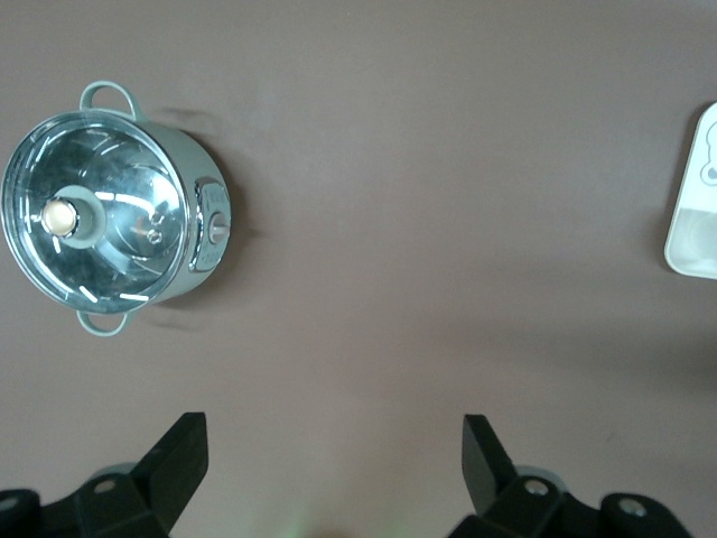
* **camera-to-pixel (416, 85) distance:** 0.58 m.
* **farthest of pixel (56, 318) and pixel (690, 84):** Pixel (56, 318).
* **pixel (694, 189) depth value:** 0.55 m.
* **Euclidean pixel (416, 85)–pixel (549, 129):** 0.18 m.
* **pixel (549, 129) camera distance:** 0.57 m.
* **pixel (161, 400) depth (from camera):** 0.70 m.
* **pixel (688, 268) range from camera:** 0.57 m.
